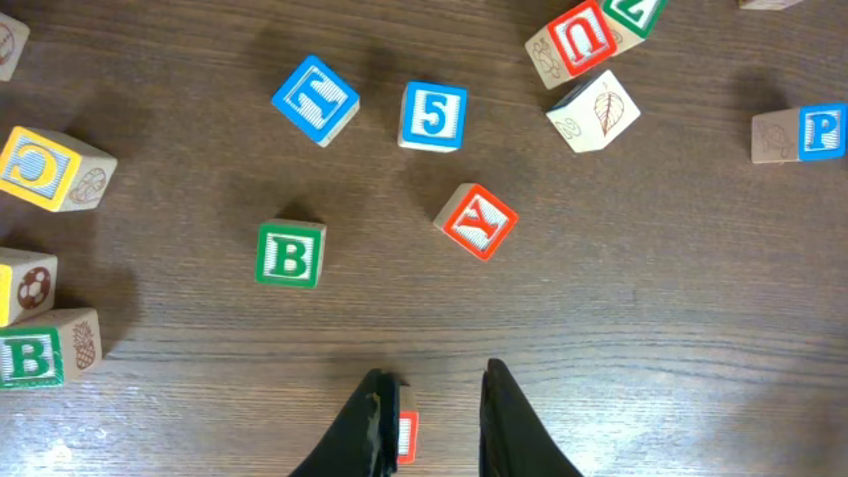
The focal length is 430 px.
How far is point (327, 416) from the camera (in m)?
0.257
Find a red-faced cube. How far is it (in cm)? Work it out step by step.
Location: (475, 219)
Edge pixels: (459, 242), (494, 196)
Span in pixels = sqrt((494 - 459)**2 + (242 - 196)**2) = 58 px
Actual span ~ 3.0 cm
Depth = focal length * actual span / span in pixels = 430 * 3.0 / 58 = 22.2 cm
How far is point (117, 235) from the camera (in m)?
0.229
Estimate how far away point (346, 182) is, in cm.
24.1
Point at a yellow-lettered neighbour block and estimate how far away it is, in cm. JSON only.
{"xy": [57, 171], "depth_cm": 19.4}
